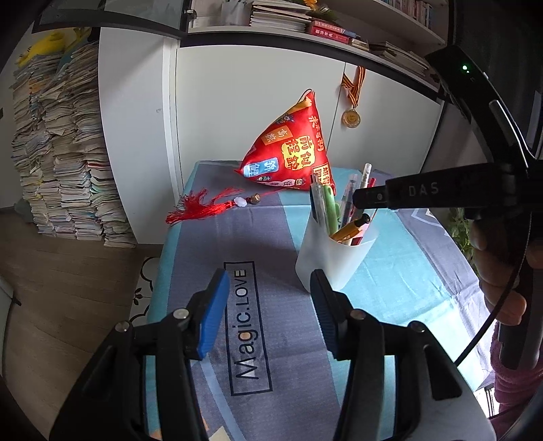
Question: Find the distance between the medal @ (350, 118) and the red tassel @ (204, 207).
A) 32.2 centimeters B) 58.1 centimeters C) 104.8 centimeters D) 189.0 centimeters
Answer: B)

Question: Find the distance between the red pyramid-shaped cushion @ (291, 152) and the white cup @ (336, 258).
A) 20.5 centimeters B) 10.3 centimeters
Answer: A)

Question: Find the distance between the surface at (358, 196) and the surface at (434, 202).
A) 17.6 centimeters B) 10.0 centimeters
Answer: B)

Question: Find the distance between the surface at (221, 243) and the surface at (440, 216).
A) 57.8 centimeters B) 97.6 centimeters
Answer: B)

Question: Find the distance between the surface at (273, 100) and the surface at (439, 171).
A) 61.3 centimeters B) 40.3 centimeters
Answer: A)

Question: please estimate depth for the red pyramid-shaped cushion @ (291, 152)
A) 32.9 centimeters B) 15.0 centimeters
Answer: A)

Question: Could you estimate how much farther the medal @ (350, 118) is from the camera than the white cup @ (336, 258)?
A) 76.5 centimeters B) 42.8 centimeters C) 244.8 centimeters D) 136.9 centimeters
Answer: B)

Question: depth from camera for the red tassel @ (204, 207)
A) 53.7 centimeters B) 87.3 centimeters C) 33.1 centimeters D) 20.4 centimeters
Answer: C)

